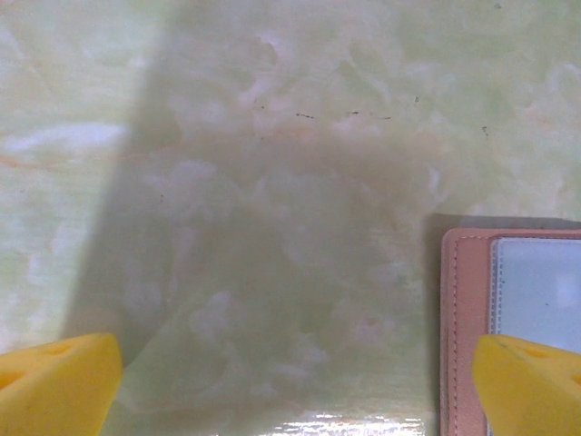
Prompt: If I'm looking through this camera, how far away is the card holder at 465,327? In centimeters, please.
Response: 11.9 centimeters.

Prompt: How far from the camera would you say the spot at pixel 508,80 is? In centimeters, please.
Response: 13.1 centimeters.

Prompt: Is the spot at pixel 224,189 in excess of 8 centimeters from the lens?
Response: Yep.

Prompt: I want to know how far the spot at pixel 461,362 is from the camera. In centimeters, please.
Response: 11.8 centimeters.

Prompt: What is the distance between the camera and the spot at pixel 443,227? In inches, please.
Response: 4.8 inches.

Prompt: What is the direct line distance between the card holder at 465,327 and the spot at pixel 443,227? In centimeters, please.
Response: 3.4 centimeters.

